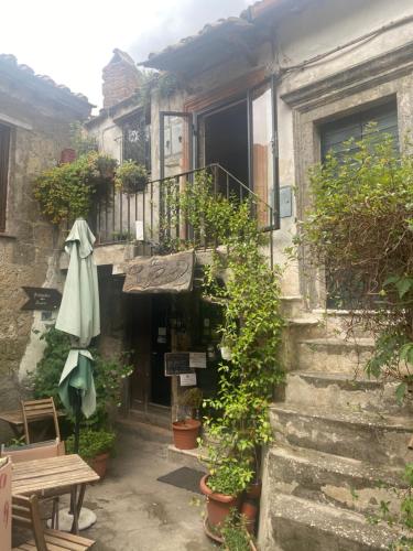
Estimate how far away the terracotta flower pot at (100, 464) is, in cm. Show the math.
Edges: (102, 453), (102, 479)
Real span ≈ 33.6 cm
Apparent span = 479 - 453 = 26 px
Focal length ≈ 410 px
Depth = focal length · real span / apparent span = 410 · 33.6 / 26 = 529.8 cm
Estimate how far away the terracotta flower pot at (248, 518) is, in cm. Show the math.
Edges: (251, 501), (247, 530)
Real span ≈ 26.8 cm
Apparent span = √((251 - 247)² + (530 - 501)²) = 29 px
Depth = focal length · real span / apparent span = 410 · 26.8 / 29 = 378.9 cm
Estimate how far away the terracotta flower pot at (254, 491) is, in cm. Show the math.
Edges: (254, 482), (254, 499)
Real span ≈ 16.5 cm
Apparent span = 499 - 482 = 17 px
Depth = focal length · real span / apparent span = 410 · 16.5 / 17 = 397.9 cm
